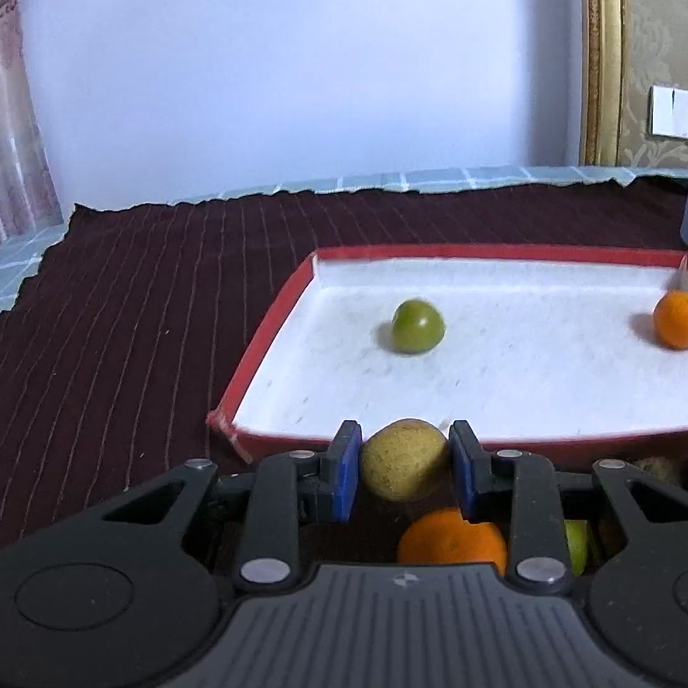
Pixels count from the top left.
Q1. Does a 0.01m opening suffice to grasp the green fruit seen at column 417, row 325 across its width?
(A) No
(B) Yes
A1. (A) No

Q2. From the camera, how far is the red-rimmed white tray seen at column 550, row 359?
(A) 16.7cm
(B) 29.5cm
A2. (B) 29.5cm

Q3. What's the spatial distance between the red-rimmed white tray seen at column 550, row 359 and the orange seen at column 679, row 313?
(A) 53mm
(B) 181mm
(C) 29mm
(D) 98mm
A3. (D) 98mm

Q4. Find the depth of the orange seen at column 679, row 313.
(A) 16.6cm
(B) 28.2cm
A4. (B) 28.2cm

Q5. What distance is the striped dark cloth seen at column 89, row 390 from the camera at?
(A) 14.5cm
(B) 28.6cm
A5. (B) 28.6cm

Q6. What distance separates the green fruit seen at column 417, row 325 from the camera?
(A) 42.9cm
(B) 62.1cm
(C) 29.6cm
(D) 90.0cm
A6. (C) 29.6cm

